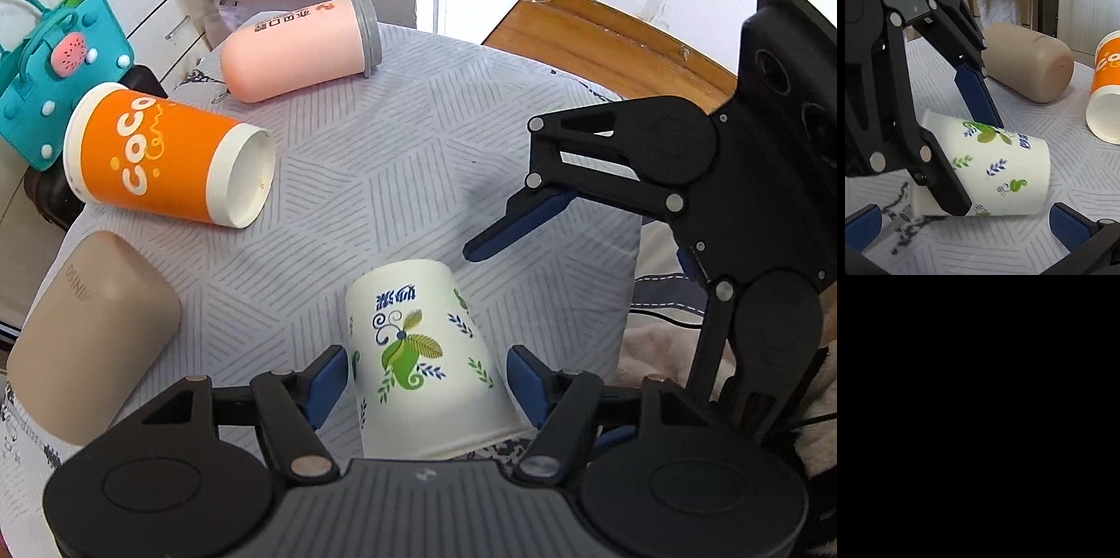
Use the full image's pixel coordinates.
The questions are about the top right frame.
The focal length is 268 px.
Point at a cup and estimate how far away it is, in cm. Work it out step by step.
Location: (998, 172)
Opposite edges: (970, 216), (992, 126)
Size in pixels = sqrt((992 - 970)**2 + (216 - 126)**2) = 93 px
Actual size ~ 5.4 cm
Depth = focal length * actual size / size in pixels = 268 * 5.4 / 93 = 15.6 cm
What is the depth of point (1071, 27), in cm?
87.0
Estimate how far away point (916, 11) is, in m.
0.116
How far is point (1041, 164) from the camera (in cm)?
15.3
